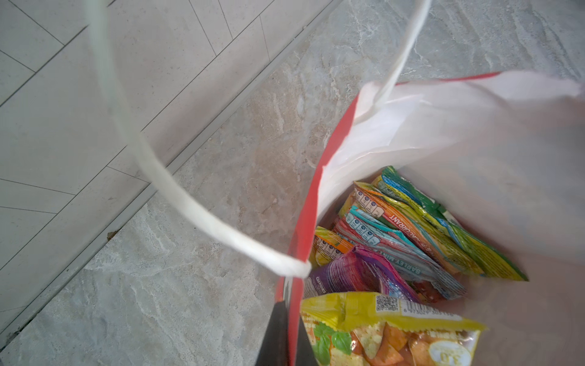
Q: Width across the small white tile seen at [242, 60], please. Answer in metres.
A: Close to 0.071 m.
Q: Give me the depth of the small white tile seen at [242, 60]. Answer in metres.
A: Somewhere near 0.377 m.
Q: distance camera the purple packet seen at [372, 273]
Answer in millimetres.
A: Close to 214 mm.
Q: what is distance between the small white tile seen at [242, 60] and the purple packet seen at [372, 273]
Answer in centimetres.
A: It's about 38.8 cm.
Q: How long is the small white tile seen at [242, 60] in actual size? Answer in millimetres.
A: 274 mm, roughly.
